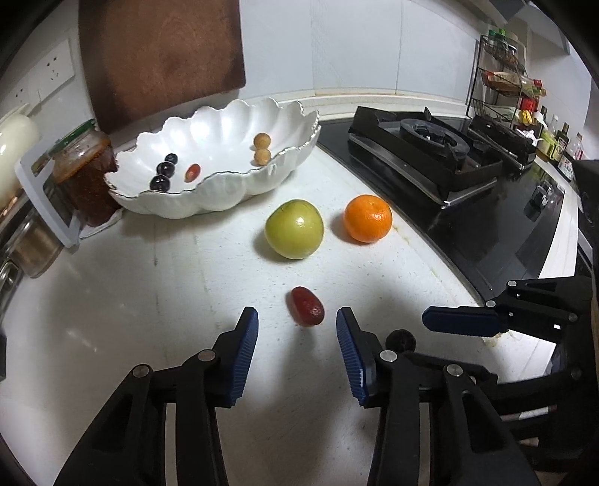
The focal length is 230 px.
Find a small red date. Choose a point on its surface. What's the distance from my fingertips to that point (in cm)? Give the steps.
Where the fingertips would meet: at (296, 313), depth ≈ 13.1 cm
Small red date: at (310, 311), depth ≈ 15.5 cm
Ahead = object depth - fingertip depth = 15.5 - 13.1 = 2.4 cm
Right of the fingertips ≈ 1.0 cm
Down from the fingertips ≈ 0.5 cm
Straight-line distance = √(ahead² + right² + down²) = √(2.4² + 1.0² + 0.5²) = 2.6 cm
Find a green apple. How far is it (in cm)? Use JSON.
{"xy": [294, 230], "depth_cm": 16.9}
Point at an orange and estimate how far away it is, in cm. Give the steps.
Position in the image: (367, 217)
Edges: (357, 196), (378, 239)
Size in the image = √((378 - 357)² + (239 - 196)²) = 48 px
Actual size ≈ 4.2 cm
Distance = focal length · actual size / size in the image = 230 · 4.2 / 48 = 20.1 cm
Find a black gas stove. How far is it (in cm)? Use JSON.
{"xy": [487, 209], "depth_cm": 23.2}
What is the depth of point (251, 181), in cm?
18.8
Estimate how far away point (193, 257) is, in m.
0.205
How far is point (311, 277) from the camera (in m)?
0.187
